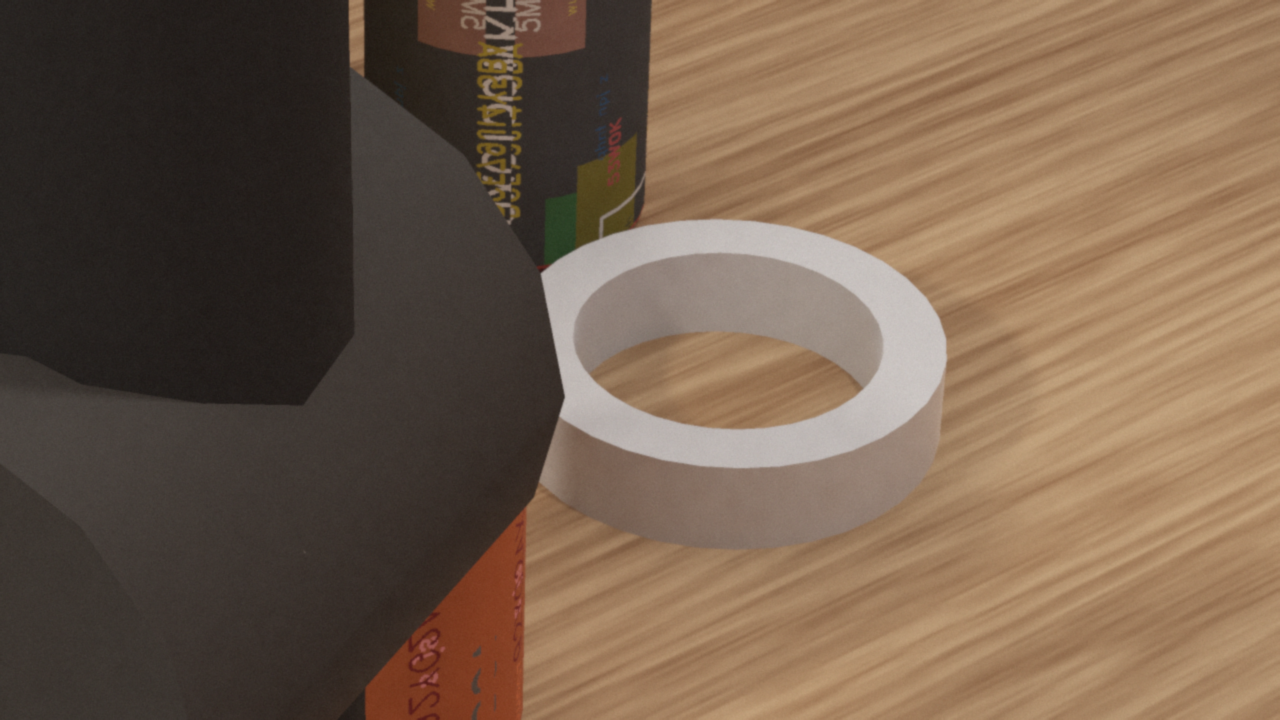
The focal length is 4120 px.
> the depth at the spot at pixel [231, 381]?
~62.7 centimeters
> Which of the spot at pixel [842, 369] or the spot at pixel [97, 644] is the shorter distance from the camera?
The spot at pixel [97, 644]
> In this picture, how far from the camera is the spot at pixel [1266, 296]?
~107.2 centimeters
> depth of the spot at pixel [767, 527]
~97.3 centimeters
> Find the distance between the spot at pixel [800, 286] and the camera.
~103.7 centimeters
> Depth to the spot at pixel [38, 211], please.
~60.1 centimeters
